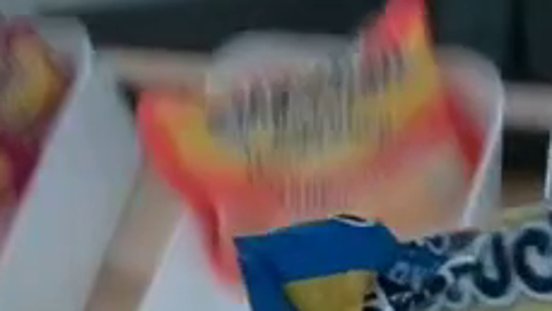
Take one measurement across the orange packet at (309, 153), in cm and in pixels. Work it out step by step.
Physical span ≈ 12.4 cm
Edges: (189, 204), (451, 94)
Apparent span = √((451 − 189)² + (204 − 94)²) = 284 px
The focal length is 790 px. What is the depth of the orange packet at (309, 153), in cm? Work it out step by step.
Depth = focal length × physical span ÷ apparent span = 790 × 12.4 ÷ 284 = 34.5 cm
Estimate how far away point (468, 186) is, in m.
0.345
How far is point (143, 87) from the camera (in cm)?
46.3
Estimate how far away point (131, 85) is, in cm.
46.4
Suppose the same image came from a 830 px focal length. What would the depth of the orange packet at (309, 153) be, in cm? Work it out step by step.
Depth = focal length × physical span ÷ apparent span = 830 × 12.4 ÷ 284 = 36.2 cm
